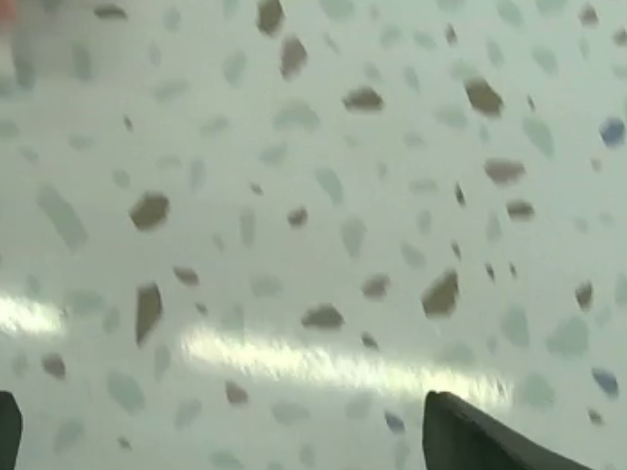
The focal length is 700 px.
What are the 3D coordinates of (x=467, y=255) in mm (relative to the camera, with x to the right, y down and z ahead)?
(72, 10, 337)

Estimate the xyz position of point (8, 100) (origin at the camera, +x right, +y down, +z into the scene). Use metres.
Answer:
(-0.136, -0.060, 0.303)

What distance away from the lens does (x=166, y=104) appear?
31.9 centimetres

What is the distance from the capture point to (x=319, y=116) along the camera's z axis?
33.5cm

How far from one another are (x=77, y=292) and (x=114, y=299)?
0.016 m

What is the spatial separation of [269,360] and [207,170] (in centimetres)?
9.1

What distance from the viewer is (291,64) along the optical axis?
0.337 metres

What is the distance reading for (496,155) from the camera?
0.352 m

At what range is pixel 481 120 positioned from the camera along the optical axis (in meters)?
0.354

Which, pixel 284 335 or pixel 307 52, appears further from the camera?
pixel 307 52

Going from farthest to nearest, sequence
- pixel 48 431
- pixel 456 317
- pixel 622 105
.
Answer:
1. pixel 622 105
2. pixel 456 317
3. pixel 48 431

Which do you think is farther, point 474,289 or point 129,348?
point 474,289

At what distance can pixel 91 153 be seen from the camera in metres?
0.306

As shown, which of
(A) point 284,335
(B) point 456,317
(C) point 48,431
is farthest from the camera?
(B) point 456,317

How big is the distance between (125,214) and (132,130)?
3.9cm

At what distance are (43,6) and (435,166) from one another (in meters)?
0.197

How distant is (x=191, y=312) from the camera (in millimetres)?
302

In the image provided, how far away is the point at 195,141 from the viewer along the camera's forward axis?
1.045ft

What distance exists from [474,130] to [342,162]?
0.070m

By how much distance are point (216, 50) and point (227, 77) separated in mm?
14

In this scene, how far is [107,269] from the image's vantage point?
0.975 feet

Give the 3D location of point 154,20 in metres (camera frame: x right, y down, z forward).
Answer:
(-0.075, -0.100, 0.326)
